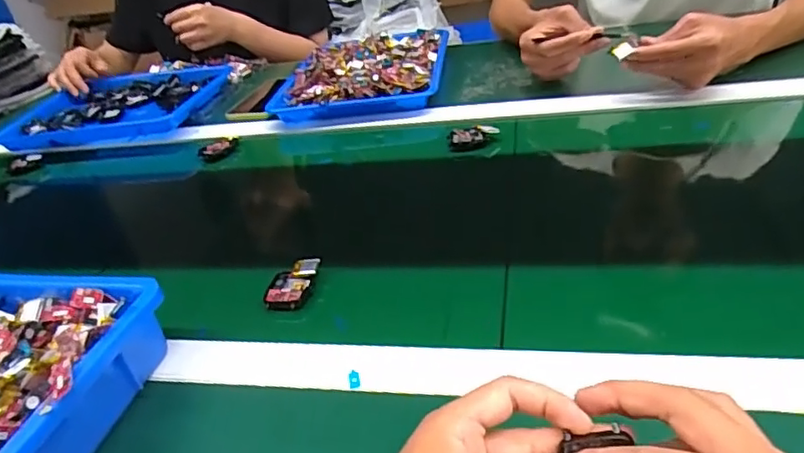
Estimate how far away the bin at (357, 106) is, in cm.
88.0
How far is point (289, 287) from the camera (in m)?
0.49
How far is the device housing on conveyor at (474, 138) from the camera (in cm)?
69.1
